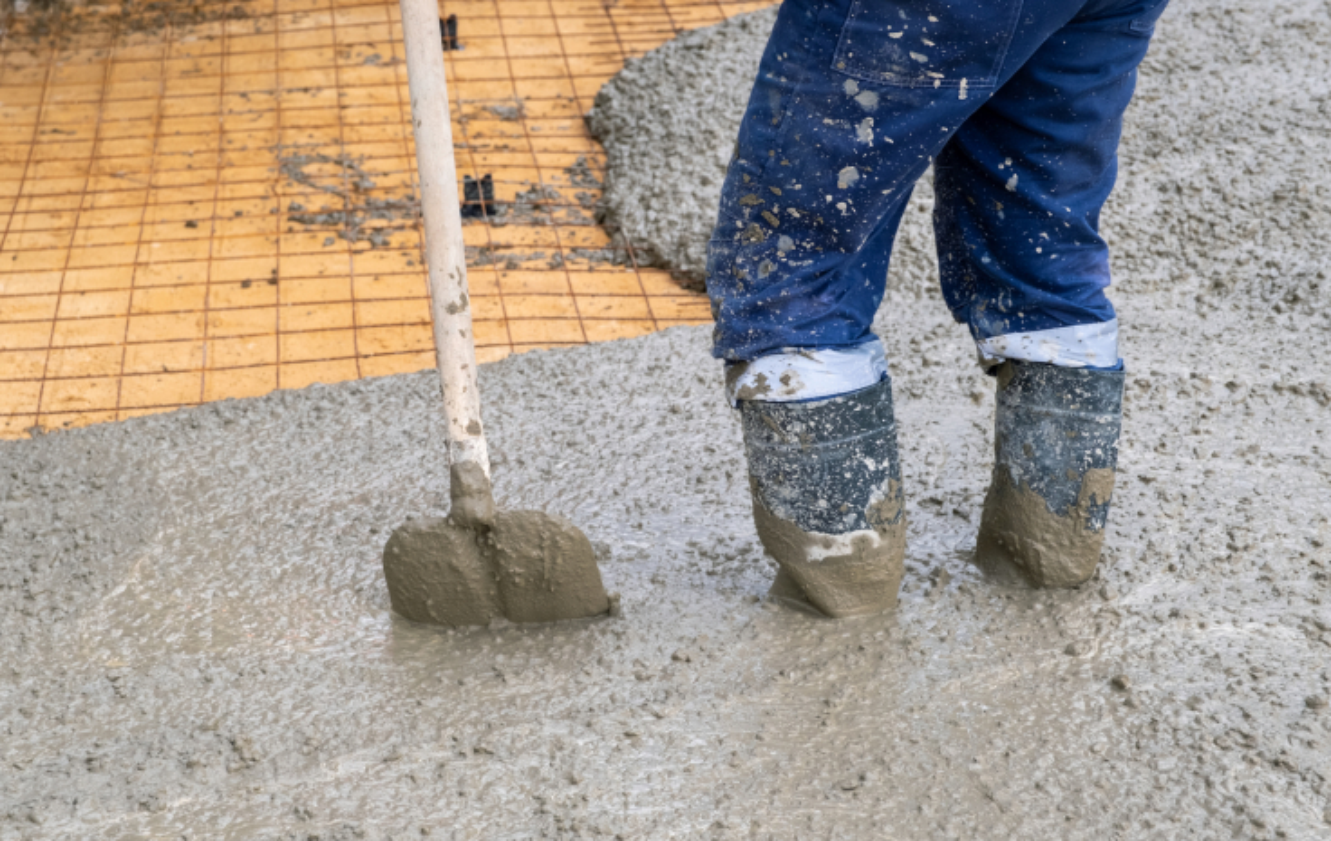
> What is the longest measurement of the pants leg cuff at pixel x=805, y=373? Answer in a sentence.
Physically, the pants leg cuff at pixel x=805, y=373 is about 0.17 metres in length.
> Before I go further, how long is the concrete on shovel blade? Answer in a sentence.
Lengthwise, the concrete on shovel blade comes in at around 0.24 metres.
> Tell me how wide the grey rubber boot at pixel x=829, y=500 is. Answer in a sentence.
The span of the grey rubber boot at pixel x=829, y=500 from edge to edge is 0.15 metres.
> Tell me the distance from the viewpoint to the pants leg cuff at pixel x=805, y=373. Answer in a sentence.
From where the picture was taken, the pants leg cuff at pixel x=805, y=373 is about 1.87 metres away.
